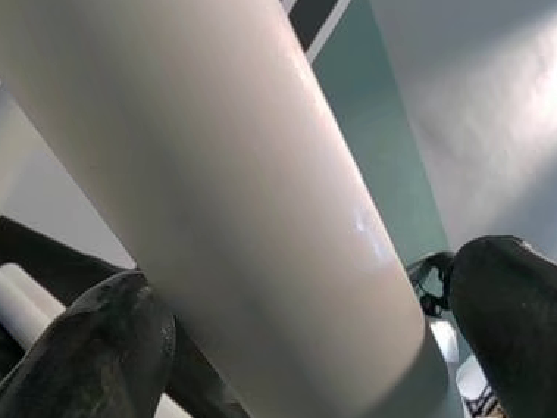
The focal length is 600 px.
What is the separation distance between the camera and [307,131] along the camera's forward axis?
0.082 m

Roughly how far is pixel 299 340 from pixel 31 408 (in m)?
0.035

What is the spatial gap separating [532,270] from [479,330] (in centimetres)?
1.3

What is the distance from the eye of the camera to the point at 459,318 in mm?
99

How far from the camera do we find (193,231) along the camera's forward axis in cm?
7.9

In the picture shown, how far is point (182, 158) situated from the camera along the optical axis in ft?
0.247

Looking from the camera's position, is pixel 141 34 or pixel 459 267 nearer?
pixel 141 34

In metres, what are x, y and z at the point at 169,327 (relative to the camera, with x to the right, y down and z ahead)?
(-0.018, 0.019, 0.096)

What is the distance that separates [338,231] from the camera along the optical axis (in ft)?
0.268

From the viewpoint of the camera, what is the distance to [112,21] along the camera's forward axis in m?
0.069

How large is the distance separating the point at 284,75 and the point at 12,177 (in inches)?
12.26

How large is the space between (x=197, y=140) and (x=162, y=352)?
3.6cm

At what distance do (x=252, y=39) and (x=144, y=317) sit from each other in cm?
4.2

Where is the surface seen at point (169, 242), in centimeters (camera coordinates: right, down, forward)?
(-1.5, 0.5, 8.1)

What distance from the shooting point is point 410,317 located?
0.089 metres

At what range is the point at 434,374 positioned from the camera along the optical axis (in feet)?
0.300

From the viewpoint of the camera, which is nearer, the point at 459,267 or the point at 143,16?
the point at 143,16

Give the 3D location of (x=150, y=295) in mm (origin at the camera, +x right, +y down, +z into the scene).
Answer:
(-19, 13, 90)

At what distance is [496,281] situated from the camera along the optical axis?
0.089 meters

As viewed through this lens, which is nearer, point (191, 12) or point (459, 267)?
point (191, 12)

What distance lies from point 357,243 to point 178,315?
29mm
